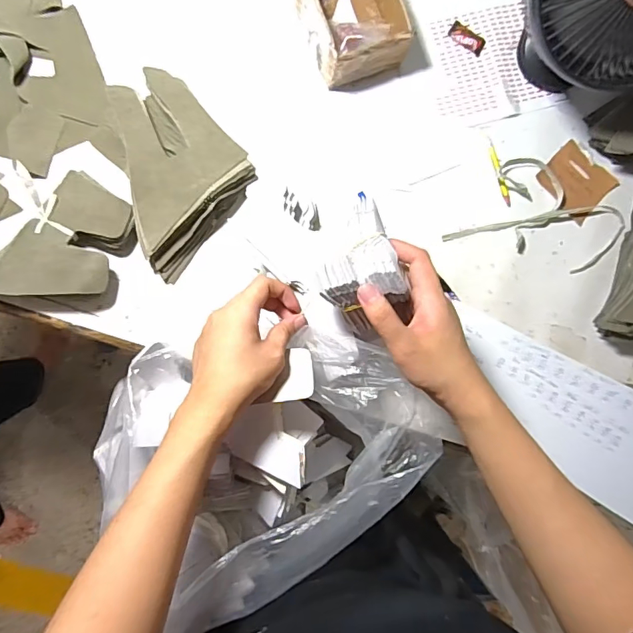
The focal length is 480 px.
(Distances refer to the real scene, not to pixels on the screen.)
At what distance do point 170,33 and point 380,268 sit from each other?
0.437 metres

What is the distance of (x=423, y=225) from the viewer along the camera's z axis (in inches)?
22.99

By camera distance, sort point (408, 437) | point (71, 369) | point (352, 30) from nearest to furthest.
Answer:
point (408, 437), point (352, 30), point (71, 369)

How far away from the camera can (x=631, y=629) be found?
328 mm

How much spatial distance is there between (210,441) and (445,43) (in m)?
0.564

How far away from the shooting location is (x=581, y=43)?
0.472 meters

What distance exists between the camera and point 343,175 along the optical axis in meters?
0.586

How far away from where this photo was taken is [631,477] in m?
0.555

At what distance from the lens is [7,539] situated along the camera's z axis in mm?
1275

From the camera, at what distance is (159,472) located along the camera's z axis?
369 millimetres

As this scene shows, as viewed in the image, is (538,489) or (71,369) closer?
(538,489)

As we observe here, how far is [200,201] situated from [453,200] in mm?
307

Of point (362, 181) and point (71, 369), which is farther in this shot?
point (71, 369)

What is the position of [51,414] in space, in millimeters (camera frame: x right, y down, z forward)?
(-750, 278, 1344)

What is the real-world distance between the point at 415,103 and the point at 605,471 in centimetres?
49.9

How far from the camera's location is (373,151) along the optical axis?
1.965 feet

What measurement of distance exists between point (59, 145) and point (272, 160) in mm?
244

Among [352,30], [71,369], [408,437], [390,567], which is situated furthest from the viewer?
[71,369]

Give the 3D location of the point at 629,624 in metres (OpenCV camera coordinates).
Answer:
(0.216, 0.213, 0.328)

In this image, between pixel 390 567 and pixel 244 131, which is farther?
pixel 244 131

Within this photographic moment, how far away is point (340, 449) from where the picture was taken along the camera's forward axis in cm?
58.6

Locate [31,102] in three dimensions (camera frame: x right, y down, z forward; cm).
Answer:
(-32.7, -24.5, 54.5)

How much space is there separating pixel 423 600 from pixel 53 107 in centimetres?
62.7
